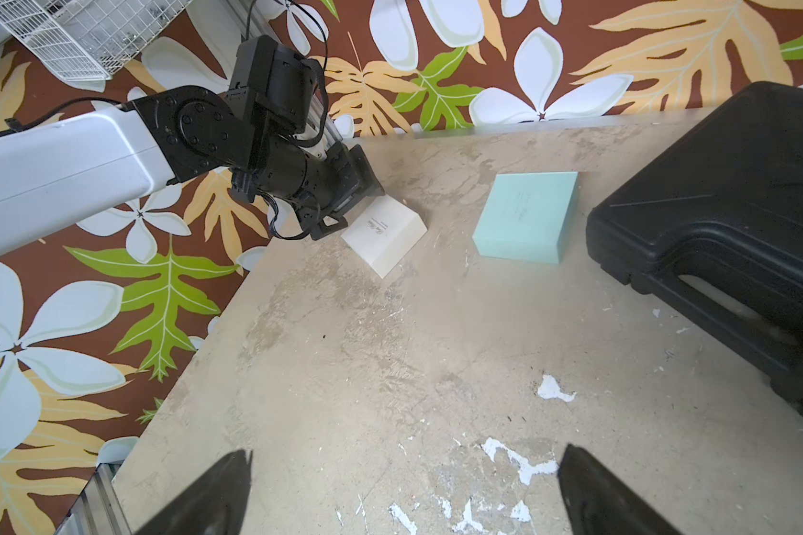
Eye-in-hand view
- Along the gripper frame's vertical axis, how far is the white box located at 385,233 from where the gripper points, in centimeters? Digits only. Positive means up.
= -5.1
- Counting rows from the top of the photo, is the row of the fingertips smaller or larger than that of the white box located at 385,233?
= larger
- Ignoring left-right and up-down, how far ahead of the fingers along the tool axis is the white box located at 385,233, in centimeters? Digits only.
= 36.7
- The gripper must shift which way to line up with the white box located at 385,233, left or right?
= left
